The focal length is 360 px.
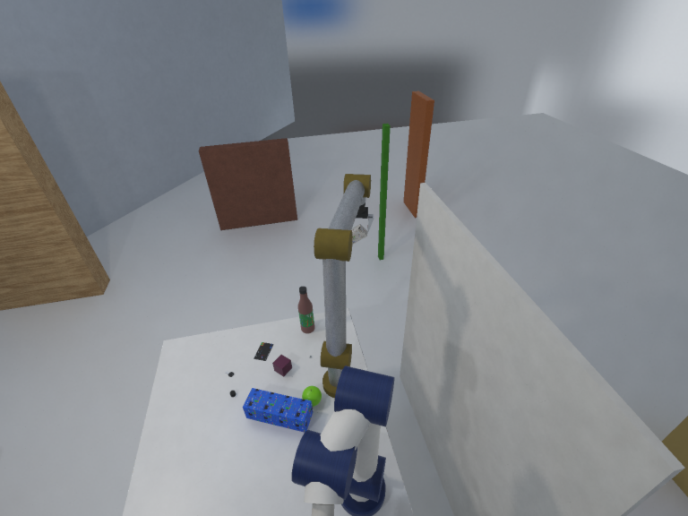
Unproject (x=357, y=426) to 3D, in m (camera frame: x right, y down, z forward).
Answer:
(0.029, 0.358, 0.763)

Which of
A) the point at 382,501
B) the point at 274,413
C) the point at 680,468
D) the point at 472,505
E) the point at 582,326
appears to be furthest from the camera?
the point at 582,326

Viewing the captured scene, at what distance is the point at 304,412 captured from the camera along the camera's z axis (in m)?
1.176

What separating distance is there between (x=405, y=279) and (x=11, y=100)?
2.683 metres

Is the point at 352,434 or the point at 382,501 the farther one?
the point at 382,501

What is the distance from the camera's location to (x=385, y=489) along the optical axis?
3.379 feet

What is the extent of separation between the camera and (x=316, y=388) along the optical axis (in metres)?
1.263

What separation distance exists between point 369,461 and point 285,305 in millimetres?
1764

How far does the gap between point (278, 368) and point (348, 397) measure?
0.654m

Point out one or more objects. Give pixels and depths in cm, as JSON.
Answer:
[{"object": "box", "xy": [278, 409], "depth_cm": 118.6}, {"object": "card", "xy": [263, 351], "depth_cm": 146.4}, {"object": "bottle", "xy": [305, 312], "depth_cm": 145.5}, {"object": "block", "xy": [282, 365], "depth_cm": 134.9}]

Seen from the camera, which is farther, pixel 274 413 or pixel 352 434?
pixel 274 413

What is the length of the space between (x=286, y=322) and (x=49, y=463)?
4.559 ft

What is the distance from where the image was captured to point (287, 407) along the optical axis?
1.193 meters

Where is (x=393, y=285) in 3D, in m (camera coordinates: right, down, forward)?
(0.374, 0.212, 2.711)

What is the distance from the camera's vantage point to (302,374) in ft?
4.516

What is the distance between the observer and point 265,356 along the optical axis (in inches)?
56.94

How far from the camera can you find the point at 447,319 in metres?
1.297

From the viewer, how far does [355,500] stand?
39.66 inches
